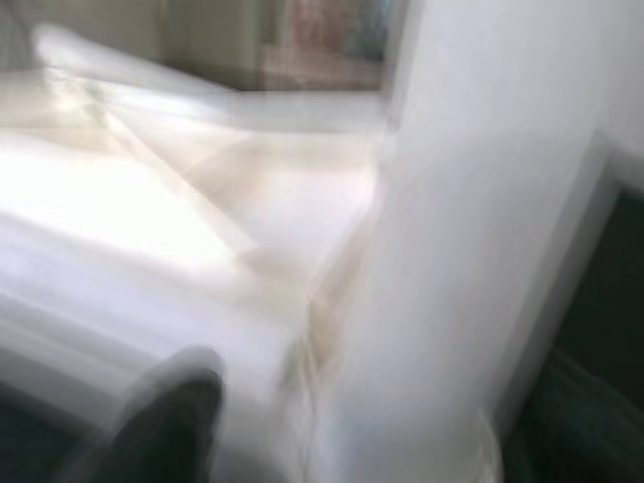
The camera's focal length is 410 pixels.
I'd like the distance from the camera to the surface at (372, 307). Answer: 3.0 inches
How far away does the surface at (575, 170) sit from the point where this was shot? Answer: 2.6 inches
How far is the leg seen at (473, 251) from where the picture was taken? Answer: 2.6 inches
